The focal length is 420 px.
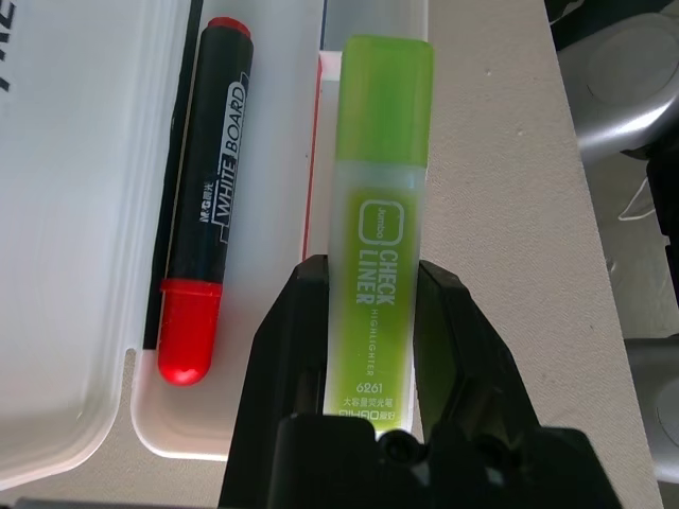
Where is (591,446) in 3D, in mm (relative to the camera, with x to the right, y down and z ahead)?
(38, 29, 63)

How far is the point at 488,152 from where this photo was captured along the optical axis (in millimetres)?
151

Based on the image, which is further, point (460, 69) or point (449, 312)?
point (460, 69)

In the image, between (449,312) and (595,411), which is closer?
(449,312)

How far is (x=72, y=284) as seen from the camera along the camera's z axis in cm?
11.5

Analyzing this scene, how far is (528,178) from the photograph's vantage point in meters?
0.15

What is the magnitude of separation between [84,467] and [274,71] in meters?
0.15

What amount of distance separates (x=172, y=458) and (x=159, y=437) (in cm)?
1.4

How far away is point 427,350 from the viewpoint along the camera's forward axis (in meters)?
0.10

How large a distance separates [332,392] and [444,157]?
9.2 cm

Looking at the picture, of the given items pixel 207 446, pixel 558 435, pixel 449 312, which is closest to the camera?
pixel 558 435

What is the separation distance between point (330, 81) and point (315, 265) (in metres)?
0.08

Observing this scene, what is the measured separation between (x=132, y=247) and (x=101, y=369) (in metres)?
0.04

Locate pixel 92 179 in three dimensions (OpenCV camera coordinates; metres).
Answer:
(-0.071, -0.022, 0.121)

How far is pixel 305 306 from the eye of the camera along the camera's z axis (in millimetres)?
89

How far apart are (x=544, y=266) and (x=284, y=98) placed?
10.9 cm

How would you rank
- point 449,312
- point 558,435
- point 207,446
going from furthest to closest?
point 207,446
point 449,312
point 558,435

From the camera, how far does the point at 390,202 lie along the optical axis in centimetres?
10.4

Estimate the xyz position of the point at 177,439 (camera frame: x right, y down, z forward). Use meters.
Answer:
(-0.048, 0.055, 0.125)

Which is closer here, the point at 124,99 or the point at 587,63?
the point at 124,99

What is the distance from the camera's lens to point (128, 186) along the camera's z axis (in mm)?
129

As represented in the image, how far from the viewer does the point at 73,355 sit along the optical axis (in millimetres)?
113

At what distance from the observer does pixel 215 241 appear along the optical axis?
13.1 cm
